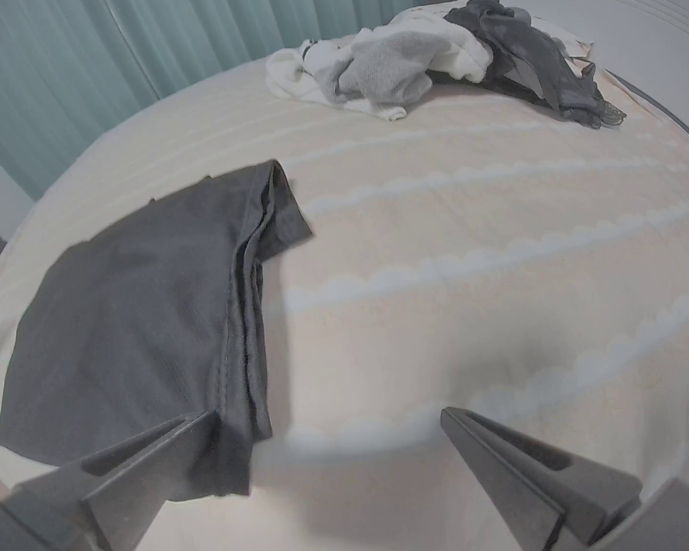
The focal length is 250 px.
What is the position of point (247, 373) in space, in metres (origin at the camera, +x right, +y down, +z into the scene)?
(-0.045, 0.046, 0.107)

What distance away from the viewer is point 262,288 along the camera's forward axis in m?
0.144

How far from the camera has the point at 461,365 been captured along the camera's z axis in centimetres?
10.5

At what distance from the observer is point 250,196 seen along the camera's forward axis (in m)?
0.169

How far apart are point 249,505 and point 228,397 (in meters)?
0.051

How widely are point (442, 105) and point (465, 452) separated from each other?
0.332 metres

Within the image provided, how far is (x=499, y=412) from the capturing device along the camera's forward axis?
91 mm

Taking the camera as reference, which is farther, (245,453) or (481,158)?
(481,158)

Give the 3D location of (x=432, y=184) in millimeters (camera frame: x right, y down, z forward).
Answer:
(65, -67, 178)

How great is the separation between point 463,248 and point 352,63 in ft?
0.861

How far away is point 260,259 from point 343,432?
0.361 ft

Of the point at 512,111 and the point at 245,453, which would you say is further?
the point at 512,111

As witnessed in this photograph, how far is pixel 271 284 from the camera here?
14.6cm

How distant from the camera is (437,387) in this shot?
102 mm

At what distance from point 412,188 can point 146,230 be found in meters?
0.213

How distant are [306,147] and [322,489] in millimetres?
268

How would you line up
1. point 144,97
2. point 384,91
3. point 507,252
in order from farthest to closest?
point 144,97 → point 384,91 → point 507,252

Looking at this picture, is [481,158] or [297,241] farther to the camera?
[481,158]

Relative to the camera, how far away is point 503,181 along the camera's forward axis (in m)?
0.172

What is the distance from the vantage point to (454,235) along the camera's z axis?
0.148 meters

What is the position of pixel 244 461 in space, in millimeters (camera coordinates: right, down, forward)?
(-40, 77, 83)

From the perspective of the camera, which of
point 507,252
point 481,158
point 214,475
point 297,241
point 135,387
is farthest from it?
point 481,158

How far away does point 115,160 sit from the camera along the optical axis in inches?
16.45
